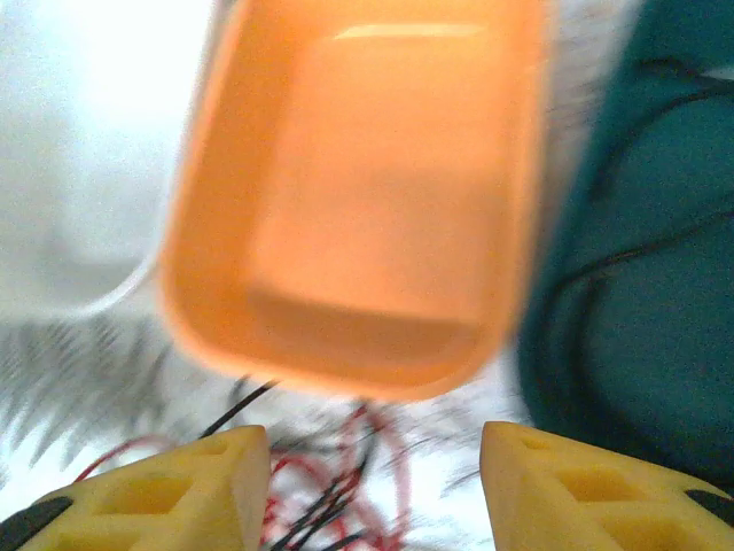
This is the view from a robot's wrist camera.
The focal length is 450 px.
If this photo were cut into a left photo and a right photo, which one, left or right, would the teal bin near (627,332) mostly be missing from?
Left
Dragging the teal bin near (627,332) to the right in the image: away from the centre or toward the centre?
Away from the centre
